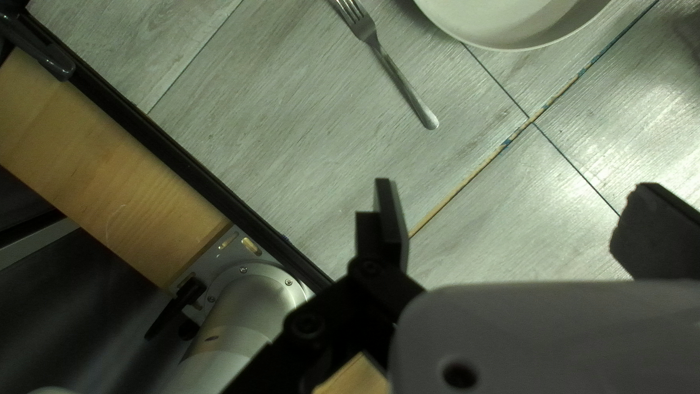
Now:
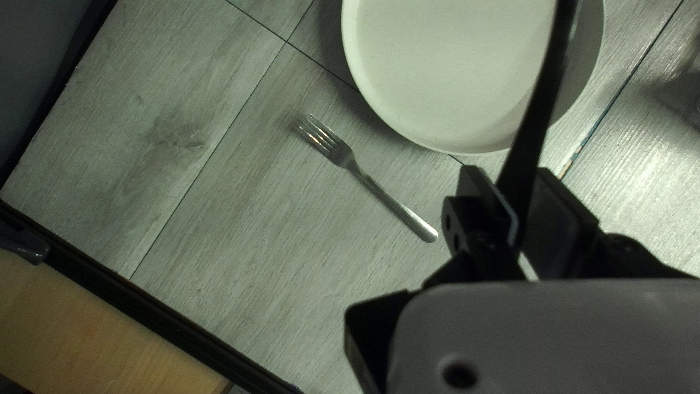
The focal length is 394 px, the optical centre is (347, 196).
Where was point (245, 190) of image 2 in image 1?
[266, 47]
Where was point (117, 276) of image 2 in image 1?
[136, 109]
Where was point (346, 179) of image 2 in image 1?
[364, 54]
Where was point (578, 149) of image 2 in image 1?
[587, 65]
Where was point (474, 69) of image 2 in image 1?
out of view
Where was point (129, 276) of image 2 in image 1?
[147, 111]
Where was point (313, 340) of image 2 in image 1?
[308, 200]
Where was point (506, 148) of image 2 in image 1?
[525, 48]
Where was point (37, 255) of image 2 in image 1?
[64, 71]
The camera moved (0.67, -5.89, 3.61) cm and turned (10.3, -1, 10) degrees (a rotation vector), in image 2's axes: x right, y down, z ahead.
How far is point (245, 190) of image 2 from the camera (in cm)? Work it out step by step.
In image 1: (266, 47)
Lens distortion: small
Without the rotation = (266, 47) rotated by (-10.3, 1, -10) degrees = (259, 138)
Shift in y = 138 - 190 = -52 px
Pixels from centre = 138 - 196 = -58 px
Depth = (focal length * move down - pixels from centre * move ahead) / shift = (394 * (-5.89) - (-58) * 3.61) / (-52) = (-2320.66 - (-209.38)) / (-52) = -2111.28 / (-52) = 40.6 cm
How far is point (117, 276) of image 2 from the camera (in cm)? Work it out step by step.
In image 1: (136, 109)
Lens distortion: small
Without the rotation = (136, 109) rotated by (-10.3, 1, -10) degrees = (142, 217)
Shift in y = 217 - 276 = -59 px
Pixels from centre = 217 - 196 = 21 px
Depth = (focal length * move down - pixels from centre * move ahead) / shift = (394 * (-5.89) - 21 * 3.61) / (-59) = (-2320.66 - 75.81) / (-59) = -2396.47 / (-59) = 40.6 cm
